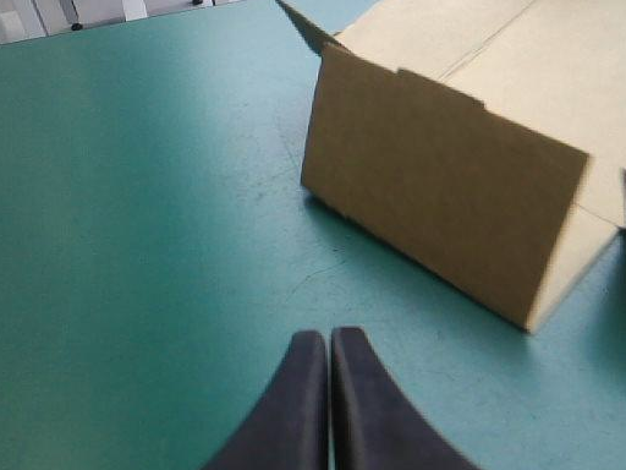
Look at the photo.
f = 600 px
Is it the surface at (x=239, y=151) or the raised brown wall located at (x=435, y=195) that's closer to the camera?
The surface at (x=239, y=151) and the raised brown wall located at (x=435, y=195) differ in depth, and the closer of them is the raised brown wall located at (x=435, y=195).
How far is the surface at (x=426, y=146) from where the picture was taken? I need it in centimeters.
In this image, the depth of the surface at (x=426, y=146) is roughly 33.9 cm.
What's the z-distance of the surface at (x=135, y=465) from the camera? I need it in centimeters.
The distance from the camera to the surface at (x=135, y=465) is 29.9 cm.
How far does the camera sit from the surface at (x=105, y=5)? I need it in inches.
The distance between the lens and the surface at (x=105, y=5) is 111.0 in.
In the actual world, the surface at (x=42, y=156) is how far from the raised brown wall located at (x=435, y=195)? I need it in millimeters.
Straight-line distance, the surface at (x=42, y=156) to the raised brown wall located at (x=435, y=195): 341 mm.
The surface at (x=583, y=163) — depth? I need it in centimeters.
In this image, the depth of the surface at (x=583, y=163) is roughly 27.8 cm.
